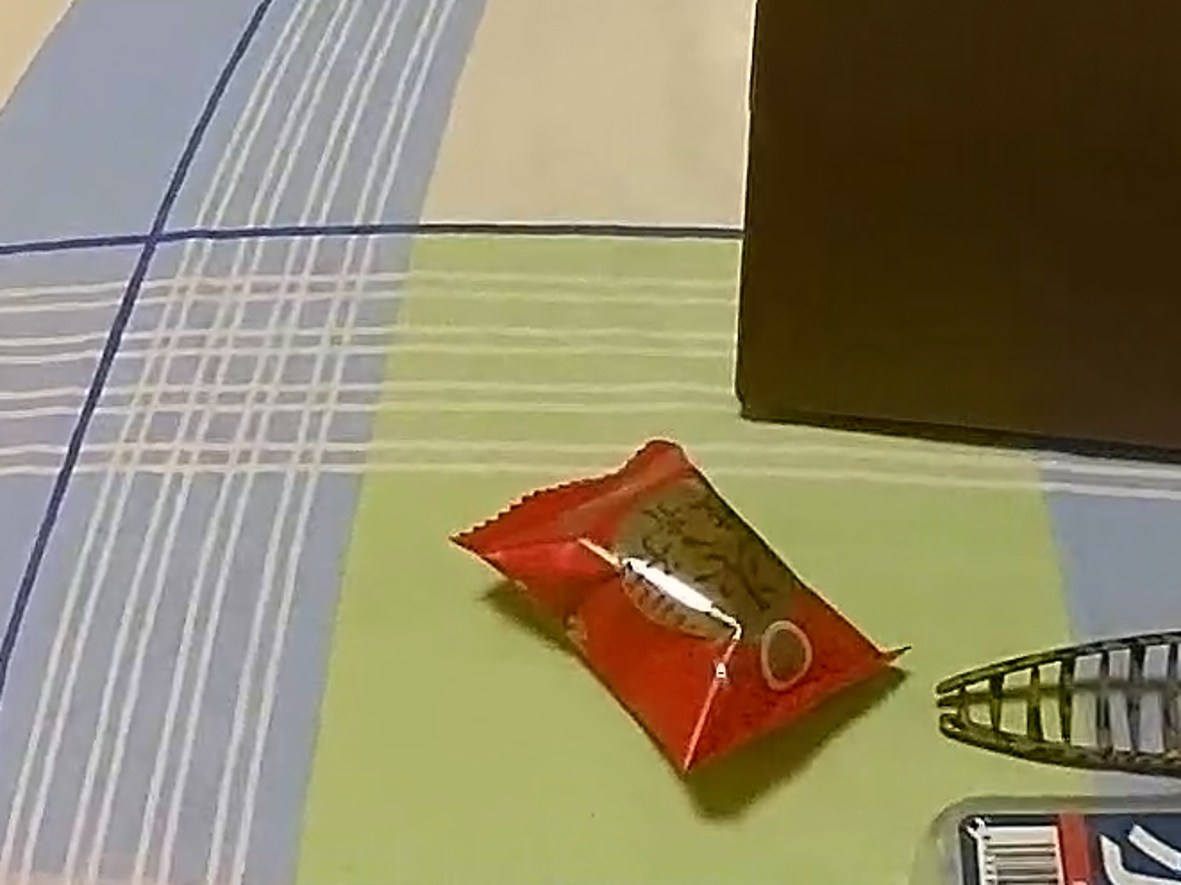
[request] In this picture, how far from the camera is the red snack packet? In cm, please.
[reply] 23.5 centimetres
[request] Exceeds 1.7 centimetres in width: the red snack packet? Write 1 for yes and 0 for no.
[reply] 1
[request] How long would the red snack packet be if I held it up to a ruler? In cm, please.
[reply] 6.3 centimetres
